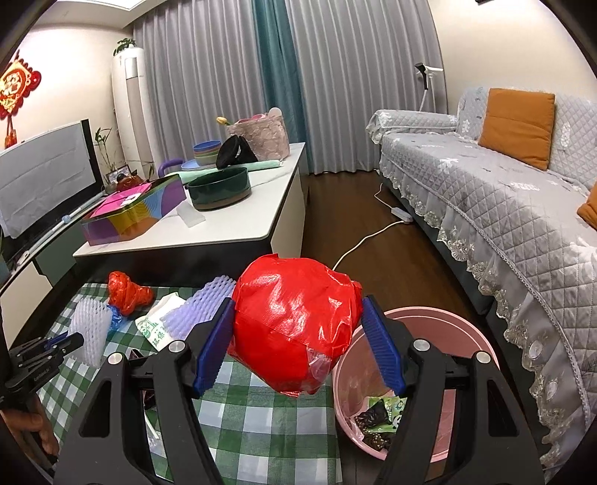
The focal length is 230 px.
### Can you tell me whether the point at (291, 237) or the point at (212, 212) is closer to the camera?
The point at (212, 212), I think.

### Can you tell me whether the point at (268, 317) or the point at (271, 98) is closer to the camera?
The point at (268, 317), I think.

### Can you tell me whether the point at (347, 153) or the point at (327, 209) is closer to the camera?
The point at (327, 209), I think.

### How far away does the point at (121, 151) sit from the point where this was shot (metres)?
It's 1.53 m away.

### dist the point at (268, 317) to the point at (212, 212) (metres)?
Roughly 0.39 m.

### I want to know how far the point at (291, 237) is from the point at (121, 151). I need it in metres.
Roughly 2.10 m in a straight line.

